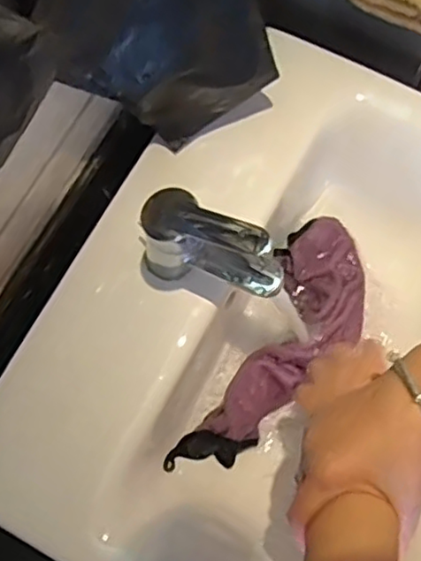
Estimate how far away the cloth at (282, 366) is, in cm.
65.1
